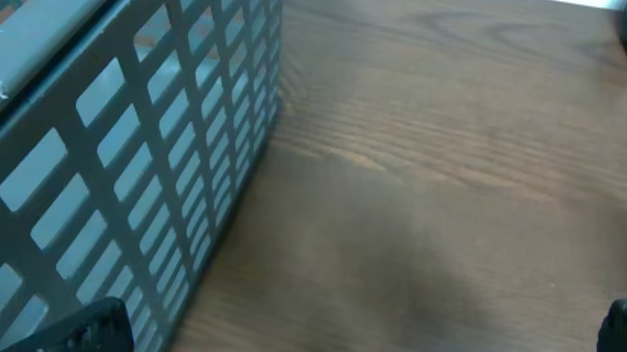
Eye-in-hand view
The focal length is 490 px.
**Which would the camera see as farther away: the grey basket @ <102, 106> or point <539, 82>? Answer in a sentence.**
Point <539, 82> is deeper.

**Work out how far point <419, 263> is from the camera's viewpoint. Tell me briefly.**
Somewhere near 0.393 m.

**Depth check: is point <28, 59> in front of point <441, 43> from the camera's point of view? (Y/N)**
Y

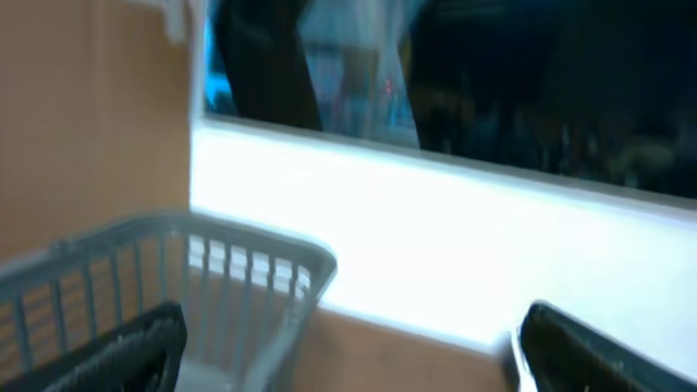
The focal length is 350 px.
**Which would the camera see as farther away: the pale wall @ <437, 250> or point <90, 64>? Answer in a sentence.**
The pale wall @ <437, 250> is deeper.

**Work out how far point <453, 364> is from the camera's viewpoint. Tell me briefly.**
Somewhere near 0.678 m.

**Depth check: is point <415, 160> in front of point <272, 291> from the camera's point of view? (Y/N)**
N

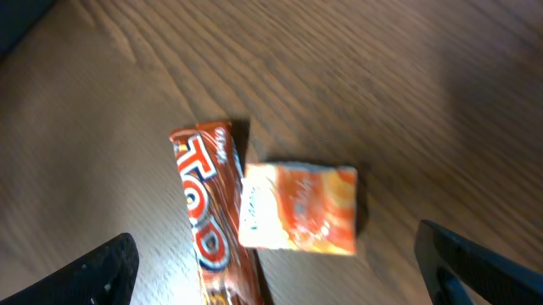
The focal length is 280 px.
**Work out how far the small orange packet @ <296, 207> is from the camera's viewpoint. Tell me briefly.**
Somewhere near 0.164 m.

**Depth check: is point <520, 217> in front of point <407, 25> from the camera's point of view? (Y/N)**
Y

